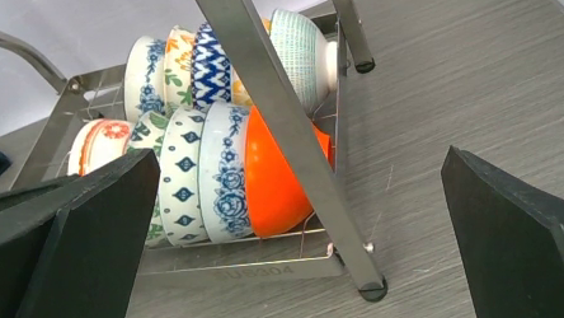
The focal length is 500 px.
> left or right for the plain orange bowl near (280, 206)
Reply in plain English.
The plain orange bowl lies to the gripper's left.
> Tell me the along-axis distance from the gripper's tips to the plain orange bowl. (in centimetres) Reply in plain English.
Depth-wise, along the approach, the plain orange bowl lies in front of the fingers by 9.2 centimeters.
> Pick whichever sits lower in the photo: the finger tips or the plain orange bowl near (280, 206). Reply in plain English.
The plain orange bowl near (280, 206) is lower in the photo.
